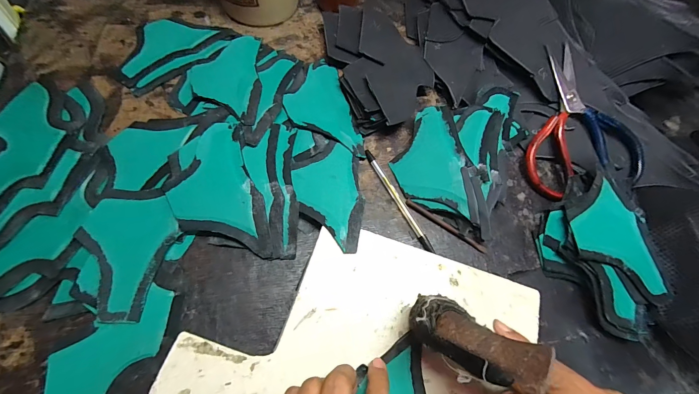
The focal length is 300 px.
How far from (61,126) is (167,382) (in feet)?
0.936

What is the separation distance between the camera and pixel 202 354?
0.797 feet

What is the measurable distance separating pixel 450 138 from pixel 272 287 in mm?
249

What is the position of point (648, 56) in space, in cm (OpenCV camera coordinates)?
(34.8, -16.3, 35.2)

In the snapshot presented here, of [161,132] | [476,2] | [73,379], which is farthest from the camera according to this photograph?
[476,2]

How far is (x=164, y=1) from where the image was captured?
0.422 meters

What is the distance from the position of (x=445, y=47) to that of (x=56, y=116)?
0.462 m

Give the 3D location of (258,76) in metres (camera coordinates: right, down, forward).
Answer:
(-0.110, -0.145, 0.366)

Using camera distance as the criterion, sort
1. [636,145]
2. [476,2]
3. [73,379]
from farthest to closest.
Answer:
[476,2]
[636,145]
[73,379]

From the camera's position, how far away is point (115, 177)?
0.994 ft

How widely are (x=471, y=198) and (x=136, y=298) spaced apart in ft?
1.094

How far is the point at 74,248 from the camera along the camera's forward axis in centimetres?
27.6

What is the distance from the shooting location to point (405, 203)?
1.104 ft

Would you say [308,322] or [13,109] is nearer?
[308,322]

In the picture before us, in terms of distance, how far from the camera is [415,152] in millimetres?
350

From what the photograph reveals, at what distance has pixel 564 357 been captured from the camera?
0.953ft

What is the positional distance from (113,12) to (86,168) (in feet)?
0.793

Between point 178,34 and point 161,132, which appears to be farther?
point 178,34

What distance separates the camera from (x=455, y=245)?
1.073ft

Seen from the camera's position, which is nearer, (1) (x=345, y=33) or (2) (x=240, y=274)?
(2) (x=240, y=274)

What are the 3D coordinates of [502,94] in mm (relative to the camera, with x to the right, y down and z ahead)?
(190, -127, 375)

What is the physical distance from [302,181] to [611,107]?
390mm

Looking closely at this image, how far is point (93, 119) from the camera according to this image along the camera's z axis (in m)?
0.334
